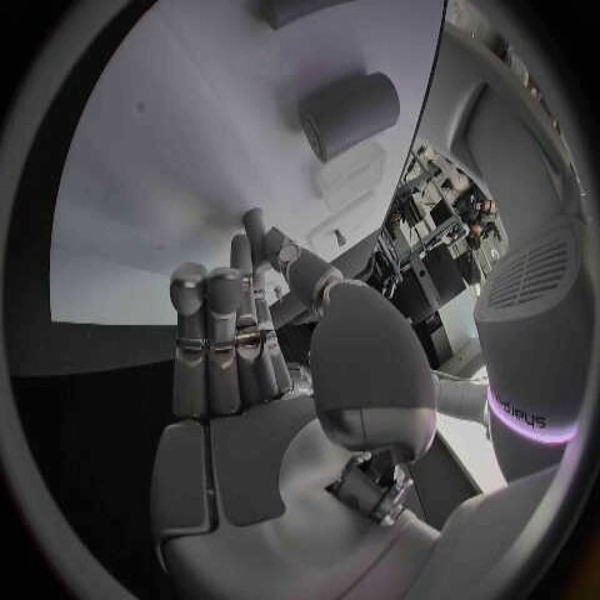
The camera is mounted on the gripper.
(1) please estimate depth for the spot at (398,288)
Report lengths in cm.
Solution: That's 112.4 cm.
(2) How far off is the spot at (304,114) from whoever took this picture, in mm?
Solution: Maybe 77 mm.
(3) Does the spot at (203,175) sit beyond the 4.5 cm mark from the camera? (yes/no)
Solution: Yes
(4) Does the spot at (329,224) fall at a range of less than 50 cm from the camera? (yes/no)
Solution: Yes
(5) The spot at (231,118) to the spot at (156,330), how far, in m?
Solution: About 0.280 m.
